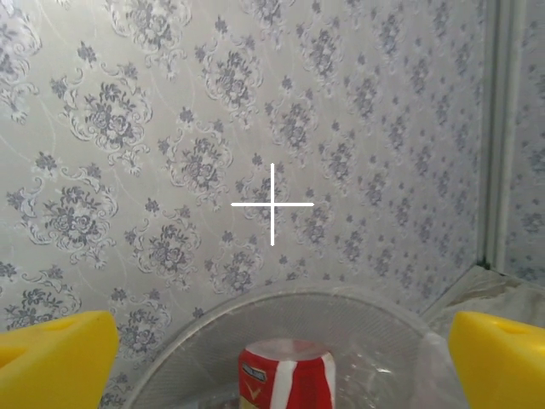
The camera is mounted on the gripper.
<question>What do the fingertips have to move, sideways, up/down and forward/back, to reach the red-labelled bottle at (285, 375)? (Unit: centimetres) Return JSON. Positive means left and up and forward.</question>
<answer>{"left_cm": -0.4, "up_cm": -14.0, "forward_cm": 9.2}</answer>
